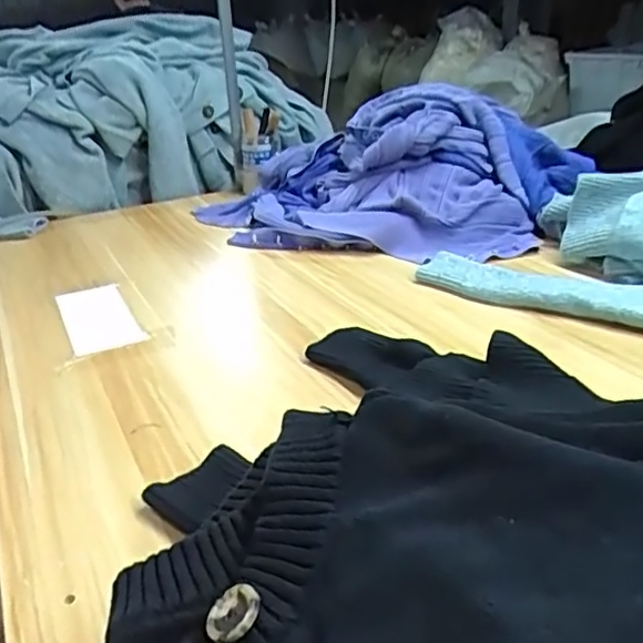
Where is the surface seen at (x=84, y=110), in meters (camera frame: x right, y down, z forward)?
(-0.423, -0.377, 1.191)

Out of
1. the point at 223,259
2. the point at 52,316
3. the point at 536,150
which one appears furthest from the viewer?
the point at 536,150

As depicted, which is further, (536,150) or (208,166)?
(208,166)

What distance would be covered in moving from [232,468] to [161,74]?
0.980 m

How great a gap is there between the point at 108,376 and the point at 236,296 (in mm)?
224

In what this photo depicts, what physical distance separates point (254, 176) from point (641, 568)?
107.8 centimetres

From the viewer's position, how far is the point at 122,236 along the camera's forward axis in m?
1.075

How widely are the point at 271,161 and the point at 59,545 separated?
90.0 cm

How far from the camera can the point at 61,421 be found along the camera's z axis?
1.993ft

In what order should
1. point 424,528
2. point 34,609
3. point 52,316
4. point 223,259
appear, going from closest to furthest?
point 424,528
point 34,609
point 52,316
point 223,259

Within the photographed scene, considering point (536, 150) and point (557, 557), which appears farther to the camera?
point (536, 150)

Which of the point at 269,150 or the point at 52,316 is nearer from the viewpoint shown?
the point at 52,316

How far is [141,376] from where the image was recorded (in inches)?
26.35

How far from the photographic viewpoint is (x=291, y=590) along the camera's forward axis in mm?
300

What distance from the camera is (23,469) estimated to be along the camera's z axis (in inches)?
21.56

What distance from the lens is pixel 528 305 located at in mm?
770

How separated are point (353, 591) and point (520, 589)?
0.222 ft

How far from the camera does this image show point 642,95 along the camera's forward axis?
1887mm

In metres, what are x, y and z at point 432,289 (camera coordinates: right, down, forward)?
(0.139, -0.040, 0.834)

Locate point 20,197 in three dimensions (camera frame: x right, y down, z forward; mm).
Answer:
(-515, -212, 1142)

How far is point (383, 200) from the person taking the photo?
0.980 meters

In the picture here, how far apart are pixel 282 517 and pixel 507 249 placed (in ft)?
2.299

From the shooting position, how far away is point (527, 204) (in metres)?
1.005
